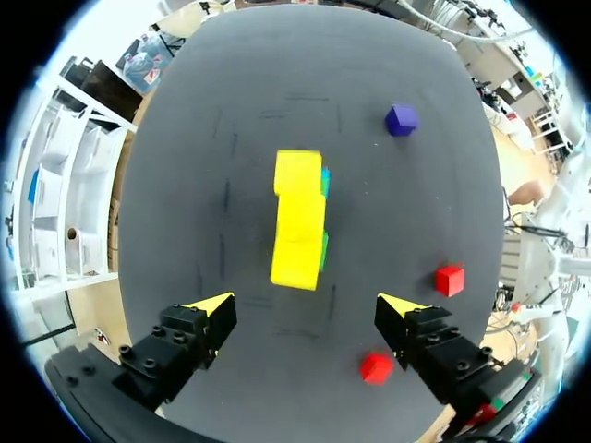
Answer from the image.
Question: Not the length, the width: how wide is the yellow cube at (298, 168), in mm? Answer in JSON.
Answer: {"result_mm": 31}

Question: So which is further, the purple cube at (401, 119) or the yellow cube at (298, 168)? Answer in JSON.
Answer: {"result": "purple cube"}

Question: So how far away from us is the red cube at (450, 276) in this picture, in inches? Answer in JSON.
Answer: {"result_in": 7}

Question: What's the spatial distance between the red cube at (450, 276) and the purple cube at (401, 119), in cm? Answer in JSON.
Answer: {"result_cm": 20}

